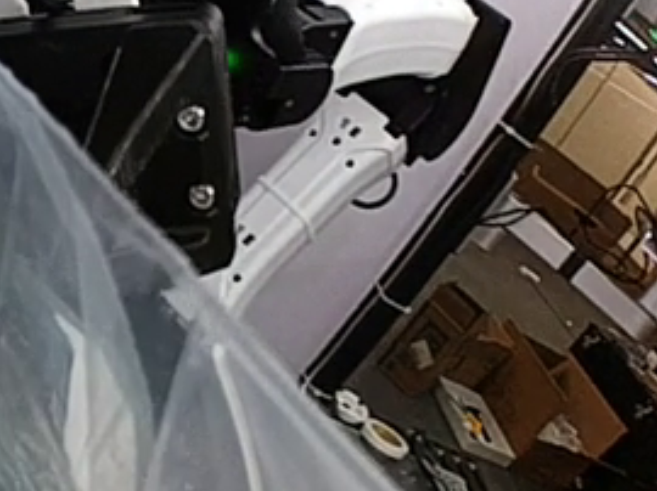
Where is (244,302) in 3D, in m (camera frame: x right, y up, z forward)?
(-0.056, -0.038, 0.555)

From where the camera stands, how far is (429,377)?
10.841 feet

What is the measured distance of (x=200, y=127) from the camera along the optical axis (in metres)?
0.205

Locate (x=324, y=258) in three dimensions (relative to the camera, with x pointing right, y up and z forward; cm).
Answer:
(-0.4, -1.3, 81.6)

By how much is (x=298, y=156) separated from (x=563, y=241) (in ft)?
1.140

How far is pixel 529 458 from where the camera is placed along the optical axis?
328.8cm

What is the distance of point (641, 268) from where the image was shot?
777mm

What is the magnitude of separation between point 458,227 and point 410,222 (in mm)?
48

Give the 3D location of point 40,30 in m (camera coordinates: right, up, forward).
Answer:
(-0.073, 0.056, 0.202)

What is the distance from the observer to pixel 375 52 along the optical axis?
440 millimetres

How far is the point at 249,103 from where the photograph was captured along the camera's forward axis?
33.7 cm

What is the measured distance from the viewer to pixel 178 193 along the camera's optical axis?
210mm

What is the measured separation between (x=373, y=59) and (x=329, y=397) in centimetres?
51.8

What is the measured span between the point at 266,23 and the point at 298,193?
0.247 metres

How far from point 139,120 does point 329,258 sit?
638 millimetres

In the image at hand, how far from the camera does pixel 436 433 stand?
3.055m

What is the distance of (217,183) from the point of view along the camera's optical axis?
214 millimetres
